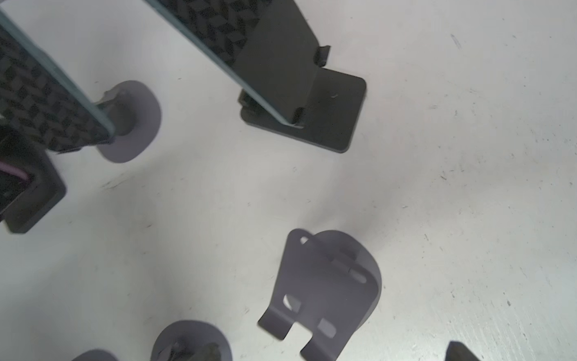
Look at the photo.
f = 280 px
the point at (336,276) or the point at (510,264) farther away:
the point at (510,264)
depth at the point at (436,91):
0.240 m
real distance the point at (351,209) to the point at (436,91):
0.130 m
